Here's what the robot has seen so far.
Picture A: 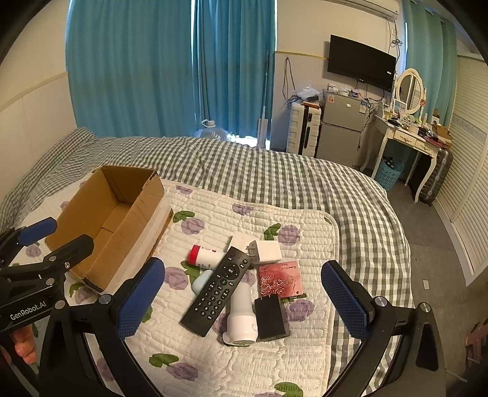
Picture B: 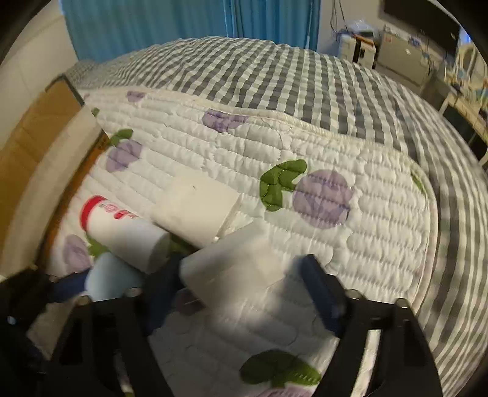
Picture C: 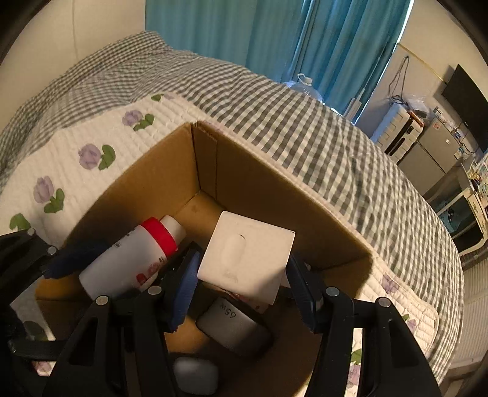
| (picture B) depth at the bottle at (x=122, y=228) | 0.11 m. |
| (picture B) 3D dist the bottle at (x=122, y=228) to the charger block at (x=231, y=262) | 0.08 m. |
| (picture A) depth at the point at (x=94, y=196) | 0.32 m. |
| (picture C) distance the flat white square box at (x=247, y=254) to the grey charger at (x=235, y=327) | 0.08 m. |
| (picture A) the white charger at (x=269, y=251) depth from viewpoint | 0.31 m. |
